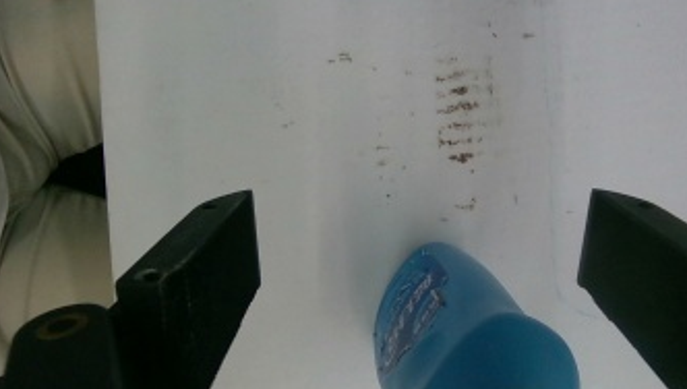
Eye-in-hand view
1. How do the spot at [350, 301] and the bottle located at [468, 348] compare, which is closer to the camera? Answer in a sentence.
Comparing the spot at [350, 301] and the bottle located at [468, 348], the smaller distance from the camera belongs to the bottle located at [468, 348].
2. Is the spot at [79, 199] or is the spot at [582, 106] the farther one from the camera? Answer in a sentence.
Seen from the camera, of the spot at [79, 199] and the spot at [582, 106] the further one is the spot at [79, 199].
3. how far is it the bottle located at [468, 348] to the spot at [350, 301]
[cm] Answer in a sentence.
Going straight from the bottle located at [468, 348] to the spot at [350, 301] covers 16.6 cm.
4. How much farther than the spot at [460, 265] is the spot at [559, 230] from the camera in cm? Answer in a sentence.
The extra depth of the spot at [559, 230] over the spot at [460, 265] is 5.8 cm.
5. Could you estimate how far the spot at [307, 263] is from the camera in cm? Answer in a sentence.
The spot at [307, 263] sits 30.7 cm from the camera.
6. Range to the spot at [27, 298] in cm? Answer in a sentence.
From the lens, the spot at [27, 298] is about 44.9 cm away.
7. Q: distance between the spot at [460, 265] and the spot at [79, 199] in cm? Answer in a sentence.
The 3D distance between the spot at [460, 265] and the spot at [79, 199] comes to 43.1 cm.
